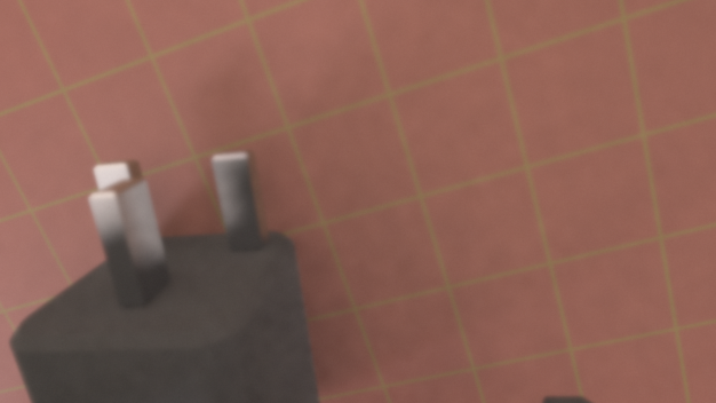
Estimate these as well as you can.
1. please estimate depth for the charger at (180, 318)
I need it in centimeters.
6.9
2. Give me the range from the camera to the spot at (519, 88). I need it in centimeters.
8.6
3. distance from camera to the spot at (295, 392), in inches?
3.5
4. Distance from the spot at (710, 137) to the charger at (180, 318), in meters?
0.091
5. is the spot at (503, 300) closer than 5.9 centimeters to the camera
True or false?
false
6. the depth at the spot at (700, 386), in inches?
3.9
